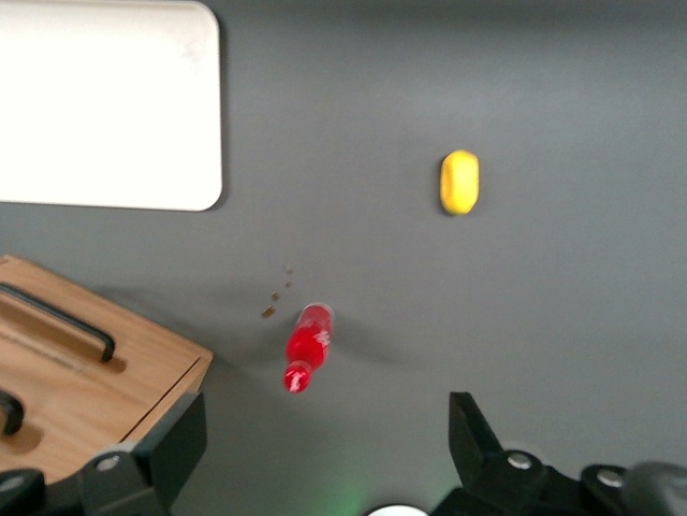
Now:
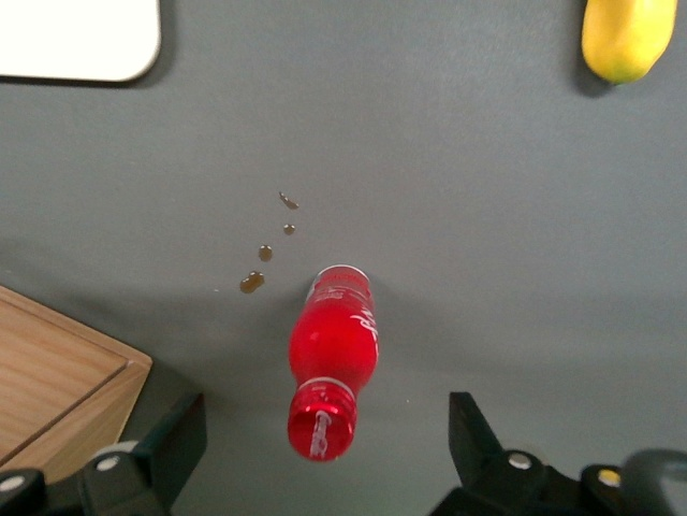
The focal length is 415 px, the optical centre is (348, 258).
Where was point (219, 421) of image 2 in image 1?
[249, 389]
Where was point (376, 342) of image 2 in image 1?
[323, 349]
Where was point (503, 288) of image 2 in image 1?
[406, 318]
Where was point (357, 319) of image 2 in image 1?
[315, 338]
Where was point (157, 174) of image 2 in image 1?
[218, 255]
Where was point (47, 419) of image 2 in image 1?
[173, 380]
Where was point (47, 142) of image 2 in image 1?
[161, 238]
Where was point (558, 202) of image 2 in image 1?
[434, 272]
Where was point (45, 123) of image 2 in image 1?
[160, 228]
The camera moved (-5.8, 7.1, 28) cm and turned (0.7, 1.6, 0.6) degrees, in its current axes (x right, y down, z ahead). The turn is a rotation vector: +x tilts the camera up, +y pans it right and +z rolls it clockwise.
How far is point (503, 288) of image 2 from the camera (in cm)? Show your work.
In image 1: (406, 318)
Lens distortion: small
Without the rotation = (406, 318) rotated by (-0.7, -1.6, -0.6) degrees = (395, 322)
Disparity in x = 395 - 503 = -108 px
Pixels from centre = 395 - 348 = 47 px
Depth = (focal length * move right - pixels from centre * move ahead) / disparity = (415 * (-5.8) - 47 * 28) / (-108) = (-2407 - 1316) / (-108) = -3723 / (-108) = 34.5 cm
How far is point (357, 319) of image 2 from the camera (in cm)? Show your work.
In image 1: (315, 338)
Lens distortion: small
Without the rotation = (315, 338) rotated by (-0.7, -1.6, -0.6) degrees = (304, 344)
Disparity in x = 304 - 357 = -53 px
Pixels from centre = 304 - 348 = -44 px
Depth = (focal length * move right - pixels from centre * move ahead) / disparity = (415 * (-5.8) - (-44) * 28) / (-53) = (-2407 - (-1232)) / (-53) = -1175 / (-53) = 22.2 cm
